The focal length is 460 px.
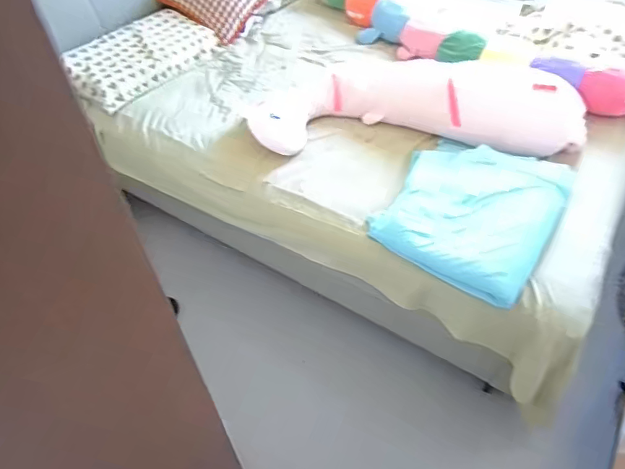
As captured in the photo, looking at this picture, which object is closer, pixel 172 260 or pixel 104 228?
pixel 104 228

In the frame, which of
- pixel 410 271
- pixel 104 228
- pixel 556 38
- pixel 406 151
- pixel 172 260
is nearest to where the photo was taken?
pixel 104 228

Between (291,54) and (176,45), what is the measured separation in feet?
1.538

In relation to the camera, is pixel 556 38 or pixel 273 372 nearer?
pixel 273 372

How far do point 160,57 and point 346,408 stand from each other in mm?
1434

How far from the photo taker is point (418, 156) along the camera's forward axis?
139.4cm

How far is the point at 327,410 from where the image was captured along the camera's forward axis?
1.322 meters

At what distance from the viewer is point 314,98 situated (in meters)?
1.608

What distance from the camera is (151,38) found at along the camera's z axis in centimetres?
179.1

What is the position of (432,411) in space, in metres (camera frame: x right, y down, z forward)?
(0.348, 0.512, 1.320)

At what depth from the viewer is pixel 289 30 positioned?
2.057 metres

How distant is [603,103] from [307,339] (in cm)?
125.2

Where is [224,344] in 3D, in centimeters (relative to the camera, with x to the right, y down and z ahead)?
(-24.1, 30.3, 125.5)

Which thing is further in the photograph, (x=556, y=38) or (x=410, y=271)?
(x=556, y=38)

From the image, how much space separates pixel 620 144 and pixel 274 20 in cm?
149.4

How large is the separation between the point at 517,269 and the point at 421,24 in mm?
1268

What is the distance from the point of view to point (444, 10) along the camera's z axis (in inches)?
81.16

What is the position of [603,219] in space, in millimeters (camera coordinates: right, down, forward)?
(899, -45, 1412)

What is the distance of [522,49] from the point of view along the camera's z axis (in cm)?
176.3

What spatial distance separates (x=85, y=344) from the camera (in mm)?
414

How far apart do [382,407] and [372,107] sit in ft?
3.142

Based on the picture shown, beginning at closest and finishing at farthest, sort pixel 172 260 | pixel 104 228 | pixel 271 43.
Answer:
pixel 104 228 → pixel 172 260 → pixel 271 43

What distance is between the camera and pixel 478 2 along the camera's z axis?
210.7 centimetres
